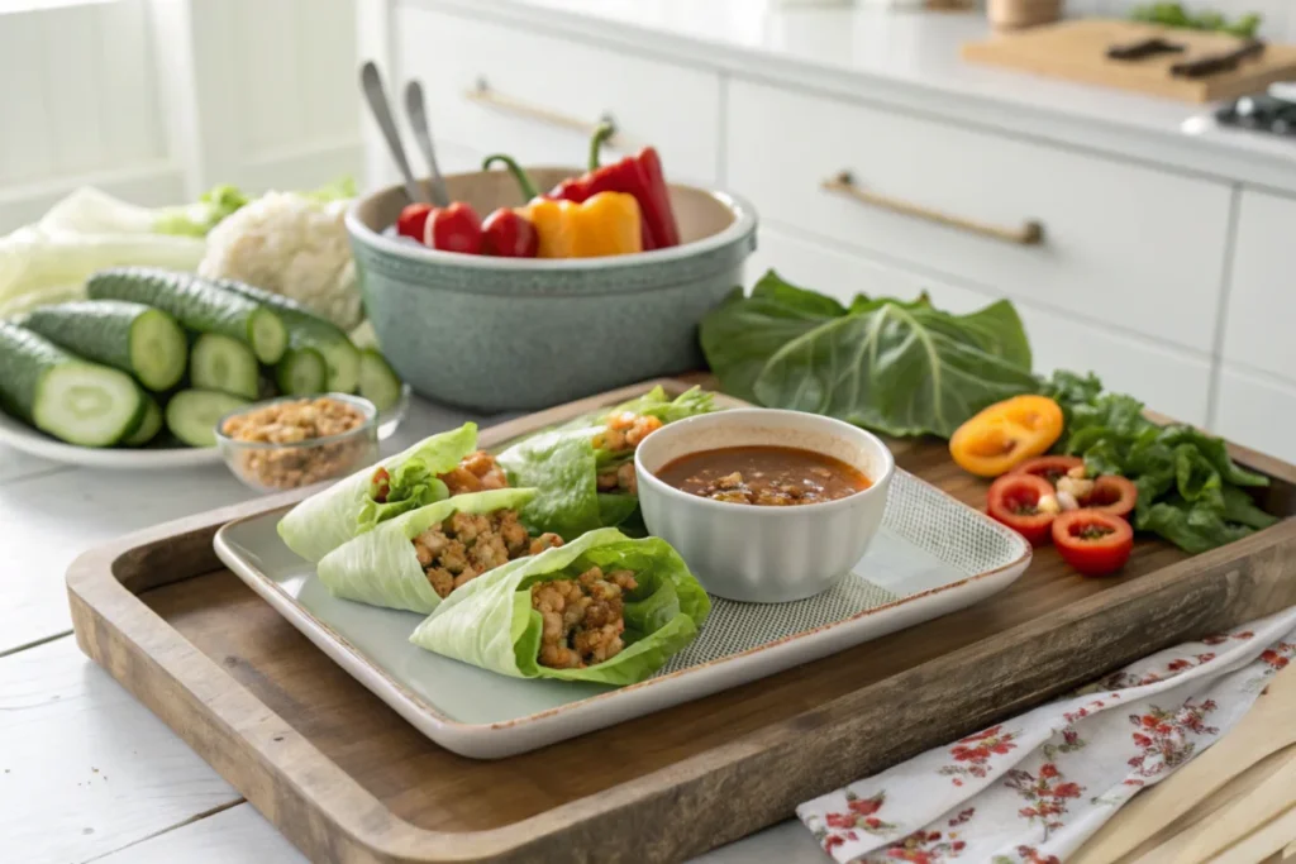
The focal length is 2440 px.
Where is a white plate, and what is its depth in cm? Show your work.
Pixel: (720, 658)
Opposite edges: (332, 658), (1025, 568)
Size in pixels = √((1025 − 332)² + (658 − 568)²) = 699 px
Physical size ≈ 31.3 cm
Depth = focal length × physical size / size in pixels = 2440 × 31.3 / 699 = 109.3 cm
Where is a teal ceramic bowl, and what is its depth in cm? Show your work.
Pixel: (544, 301)
Opposite edges: (366, 309), (739, 285)
Size in pixels = √((739 − 366)² + (309 − 285)²) = 374 px
Physical size ≈ 20.9 cm
Depth = focal length × physical size / size in pixels = 2440 × 20.9 / 374 = 136.4 cm
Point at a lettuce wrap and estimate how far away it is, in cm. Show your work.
Pixel: (519, 628)
Opposite edges: (410, 638), (705, 593)
Size in pixels = √((705 − 410)² + (638 − 593)²) = 298 px
Physical size ≈ 13.0 cm
Depth = focal length × physical size / size in pixels = 2440 × 13.0 / 298 = 106.4 cm
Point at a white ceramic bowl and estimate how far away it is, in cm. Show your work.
Pixel: (754, 530)
Opposite edges: (641, 496), (881, 518)
Size in pixels = √((881 − 641)² + (518 − 496)²) = 241 px
Physical size ≈ 11.0 cm
Depth = focal length × physical size / size in pixels = 2440 × 11.0 / 241 = 111.4 cm
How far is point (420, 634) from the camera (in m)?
1.07
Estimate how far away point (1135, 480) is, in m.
1.24
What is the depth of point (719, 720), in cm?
104.1
